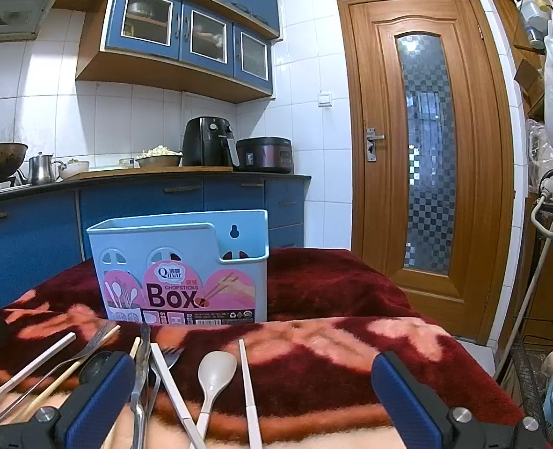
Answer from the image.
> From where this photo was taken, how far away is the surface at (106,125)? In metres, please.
1.13 meters
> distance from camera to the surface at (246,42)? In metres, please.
1.44 meters
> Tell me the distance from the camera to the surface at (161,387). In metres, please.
0.16 meters
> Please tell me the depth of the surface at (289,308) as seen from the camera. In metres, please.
0.33 meters
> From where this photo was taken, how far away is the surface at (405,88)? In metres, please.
1.28 meters
